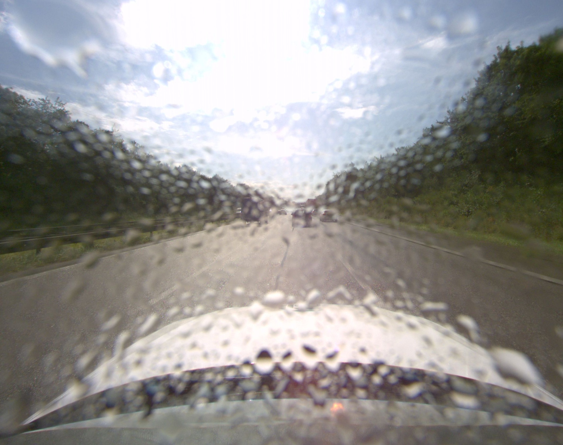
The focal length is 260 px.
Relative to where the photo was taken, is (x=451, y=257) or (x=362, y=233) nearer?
(x=451, y=257)

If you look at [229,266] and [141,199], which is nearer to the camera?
[229,266]

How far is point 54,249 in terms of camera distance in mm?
9363

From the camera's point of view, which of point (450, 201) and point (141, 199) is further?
point (141, 199)

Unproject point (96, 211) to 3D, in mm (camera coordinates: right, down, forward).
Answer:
(-31403, -1993, 45703)

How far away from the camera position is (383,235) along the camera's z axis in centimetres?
1335

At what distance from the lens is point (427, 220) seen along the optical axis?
72.6ft

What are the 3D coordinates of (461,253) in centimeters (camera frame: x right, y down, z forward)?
(582, 97, 794)

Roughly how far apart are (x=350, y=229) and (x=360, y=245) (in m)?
7.40

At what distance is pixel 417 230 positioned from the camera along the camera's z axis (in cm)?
1641

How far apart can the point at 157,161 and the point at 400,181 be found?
69847mm

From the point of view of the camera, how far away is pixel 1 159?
37.8 meters

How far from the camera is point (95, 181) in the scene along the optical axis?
4703 cm

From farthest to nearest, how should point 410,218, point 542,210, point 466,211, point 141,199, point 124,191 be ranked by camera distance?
point 141,199, point 124,191, point 410,218, point 466,211, point 542,210

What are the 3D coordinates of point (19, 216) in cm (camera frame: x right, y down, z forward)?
(-3112, -86, 3243)

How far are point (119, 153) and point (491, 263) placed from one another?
56495mm

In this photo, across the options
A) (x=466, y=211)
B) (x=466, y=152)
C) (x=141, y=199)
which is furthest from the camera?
(x=141, y=199)

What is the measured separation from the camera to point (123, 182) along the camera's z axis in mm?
59236

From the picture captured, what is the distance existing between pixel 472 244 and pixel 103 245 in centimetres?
1457

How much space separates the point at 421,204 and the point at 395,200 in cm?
1077

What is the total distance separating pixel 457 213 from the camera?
1880cm

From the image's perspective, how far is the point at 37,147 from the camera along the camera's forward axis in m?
35.1

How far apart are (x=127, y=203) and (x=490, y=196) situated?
193 feet
